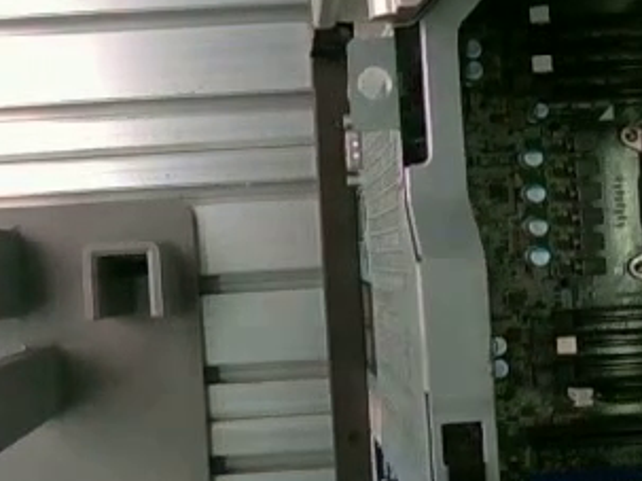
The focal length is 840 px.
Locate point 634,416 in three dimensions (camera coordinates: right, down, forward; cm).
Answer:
(13.1, 7.4, 35.6)

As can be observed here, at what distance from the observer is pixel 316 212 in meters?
0.374

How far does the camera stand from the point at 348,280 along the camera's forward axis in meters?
0.355

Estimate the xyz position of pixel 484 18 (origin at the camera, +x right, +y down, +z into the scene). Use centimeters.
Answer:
(6.9, -9.4, 35.7)

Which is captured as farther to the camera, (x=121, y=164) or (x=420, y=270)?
(x=121, y=164)

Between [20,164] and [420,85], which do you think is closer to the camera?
[420,85]

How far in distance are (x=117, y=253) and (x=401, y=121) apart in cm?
15.2

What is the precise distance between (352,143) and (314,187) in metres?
0.039

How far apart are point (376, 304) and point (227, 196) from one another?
0.097 meters

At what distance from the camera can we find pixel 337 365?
35.6cm

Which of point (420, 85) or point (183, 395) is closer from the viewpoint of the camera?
point (420, 85)

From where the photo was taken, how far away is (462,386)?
0.204m

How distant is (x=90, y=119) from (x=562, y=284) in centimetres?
21.7

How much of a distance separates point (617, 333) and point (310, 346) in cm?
13.0

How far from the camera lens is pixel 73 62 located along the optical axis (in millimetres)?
370

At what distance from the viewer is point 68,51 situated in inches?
14.57

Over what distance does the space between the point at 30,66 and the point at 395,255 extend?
212 mm

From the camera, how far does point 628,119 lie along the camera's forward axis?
1.177 feet

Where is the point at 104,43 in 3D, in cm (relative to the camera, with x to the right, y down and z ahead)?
(-9.6, -8.8, 37.1)

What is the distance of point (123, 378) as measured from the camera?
1.192 feet

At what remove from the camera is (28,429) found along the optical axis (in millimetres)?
321
